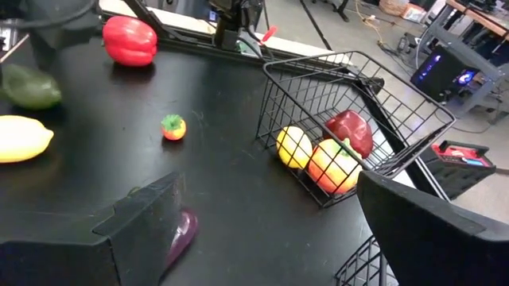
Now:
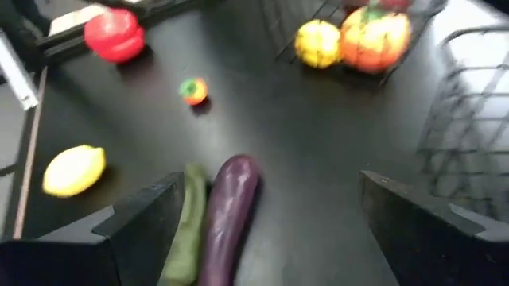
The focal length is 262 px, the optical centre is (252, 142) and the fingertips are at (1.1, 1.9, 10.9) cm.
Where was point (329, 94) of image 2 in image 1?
[285, 191]
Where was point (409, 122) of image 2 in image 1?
[341, 245]
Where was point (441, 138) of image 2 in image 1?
[355, 274]
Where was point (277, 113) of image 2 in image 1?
[236, 185]
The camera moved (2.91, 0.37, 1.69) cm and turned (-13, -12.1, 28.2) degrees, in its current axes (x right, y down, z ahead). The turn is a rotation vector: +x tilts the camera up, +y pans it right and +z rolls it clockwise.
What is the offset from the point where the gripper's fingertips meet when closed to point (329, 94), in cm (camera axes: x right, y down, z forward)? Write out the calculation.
In image 1: (285, 191)
Lens distortion: small
Corrected for the turn = (285, 191) rotated by (13, 12.1, -28.2) degrees = (347, 98)
Disparity in x = 347 - 329 = 18 px
Pixels from centre = 347 - 252 = 95 px
Depth = (focal length · move right - pixels from centre · move ahead) / disparity = (262 · 2.91 - 95 · 1.69) / 18 = (762.42 - 160.55) / 18 = 601.87 / 18 = 33.4 cm
Right of the camera = (x - centre x) · depth / focal length = (329 - 252) · 33.4 / 262 = 9.8 cm
Down from the camera = (y - centre y) · depth / focal length = (94 - 142) · 33.4 / 262 = -6.1 cm
Offset = (right, down, depth) - fingertips = (9.8, -6.1, 33.4) - (1.1, 1.9, 10.9) = (8.7, -8.0, 22.5) cm
If I closed now, would that point be between the fingertips? no
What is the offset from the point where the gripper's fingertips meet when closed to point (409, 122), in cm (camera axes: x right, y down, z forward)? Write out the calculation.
In image 1: (341, 245)
Lens distortion: small, but there's too little parallax to triangulate reliably
Depth by eye ≈ 29.9 cm
Right of the camera ≈ 18.2 cm
Down from the camera ≈ -2.3 cm
Offset = (right, down, depth) - fingertips = (18.2, -2.3, 29.9) - (1.1, 1.9, 10.9) = (17.1, -4.2, 19.0) cm
If I closed now, would that point be between the fingertips? no
